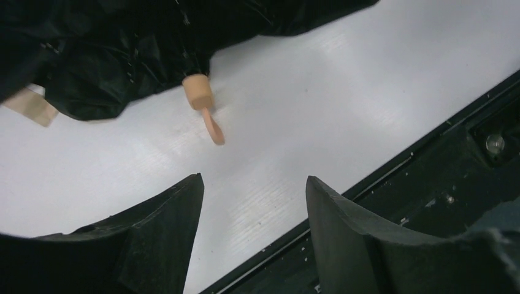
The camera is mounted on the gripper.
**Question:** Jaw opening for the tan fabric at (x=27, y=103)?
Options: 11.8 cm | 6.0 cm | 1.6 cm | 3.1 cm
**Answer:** 3.1 cm

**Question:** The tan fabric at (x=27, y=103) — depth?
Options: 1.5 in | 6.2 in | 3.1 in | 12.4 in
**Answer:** 12.4 in

